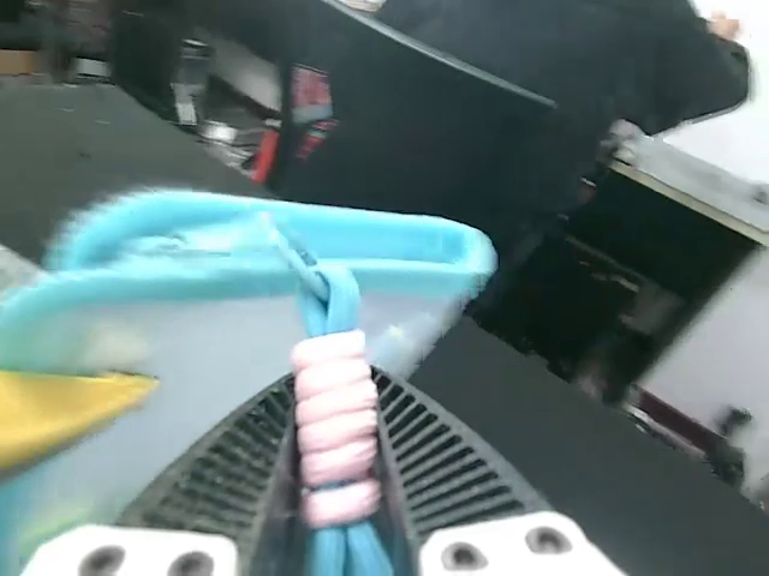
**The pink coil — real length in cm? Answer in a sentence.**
It measures roughly 3.8 centimeters.

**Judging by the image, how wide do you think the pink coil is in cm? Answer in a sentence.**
My estimate is 1.6 centimeters.

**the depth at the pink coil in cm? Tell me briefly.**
11.0 centimeters from the camera.

